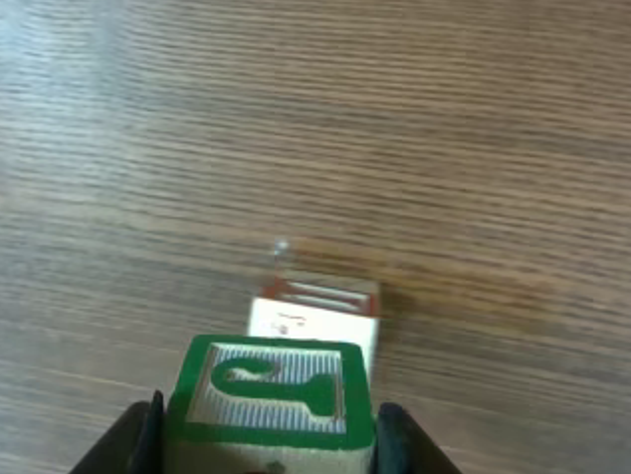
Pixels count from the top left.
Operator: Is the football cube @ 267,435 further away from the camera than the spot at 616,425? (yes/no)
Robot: No
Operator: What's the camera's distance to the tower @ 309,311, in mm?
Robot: 157 mm, roughly.
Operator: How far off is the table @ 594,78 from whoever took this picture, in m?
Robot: About 0.201 m.
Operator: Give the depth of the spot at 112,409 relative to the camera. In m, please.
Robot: Its depth is about 0.228 m.
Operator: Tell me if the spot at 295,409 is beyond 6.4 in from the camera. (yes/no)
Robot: No
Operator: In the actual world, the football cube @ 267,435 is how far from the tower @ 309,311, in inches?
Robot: Close to 2.7 in.
